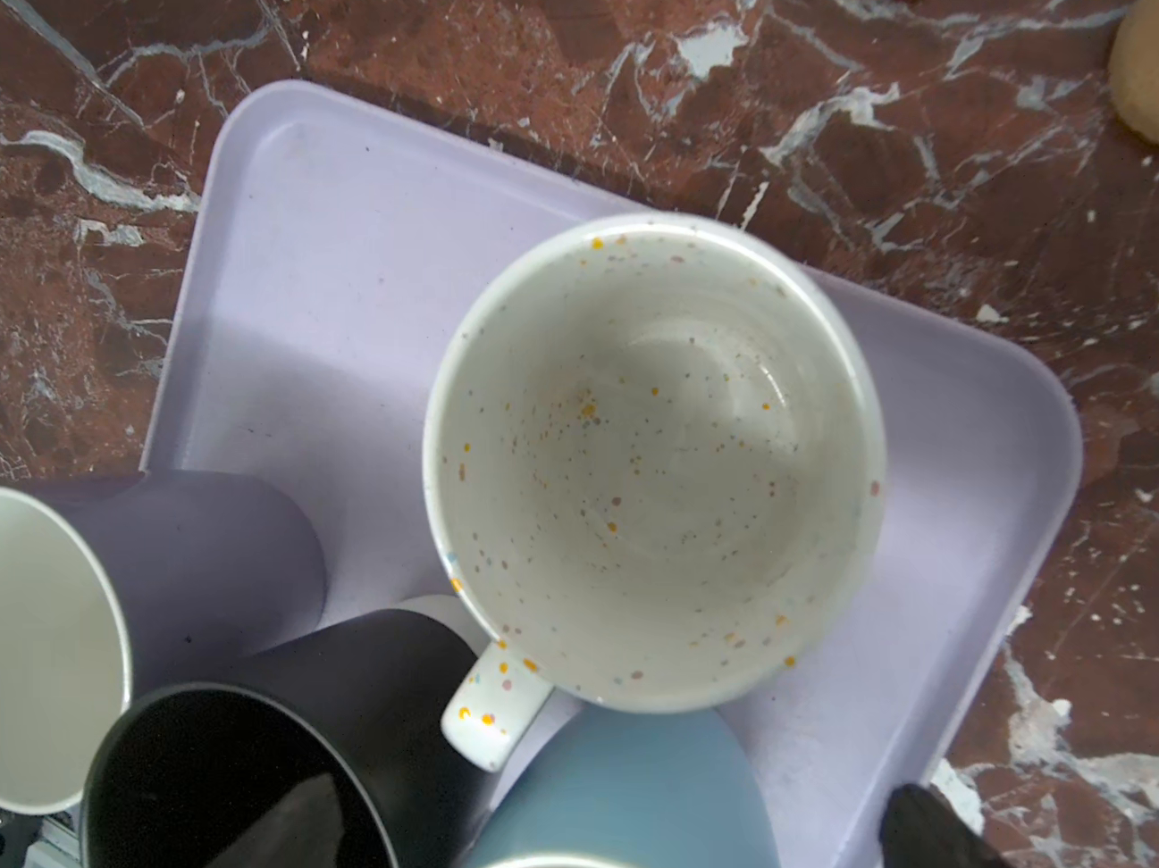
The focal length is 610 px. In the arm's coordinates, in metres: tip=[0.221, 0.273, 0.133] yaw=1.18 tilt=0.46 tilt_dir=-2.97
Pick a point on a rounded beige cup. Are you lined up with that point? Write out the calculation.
Rounded beige cup: pixel (655, 441)
Spot straight below the gripper: (627, 724)
Gap right in the image ≈ -0.009 m, after correcting for the viewing angle (in raw pixels, the point is right of the landing spot)
Gap up in the image ≈ 0.049 m
Image right, in the arm's axes = (cos(yaw), sin(yaw)) = (cos(1.18), sin(1.18)) = (0.381, 0.925)
Image up, in the arm's axes = (-sin(yaw), cos(yaw)) = (-0.925, 0.381)
Move = gap right × image right + gap up × image up = -0.009 × (0.381, 0.925) + 0.049 × (-0.925, 0.381) = (-0.049, 0.010) m
New position = tip + move = (0.221, 0.273) + (-0.049, 0.010) = (0.172, 0.283) m
Distance to move = √((-0.049)² + 0.010²) = 0.050 m
Lined up (within 0.02 m)? 0.050 ≥ 0.02, so no
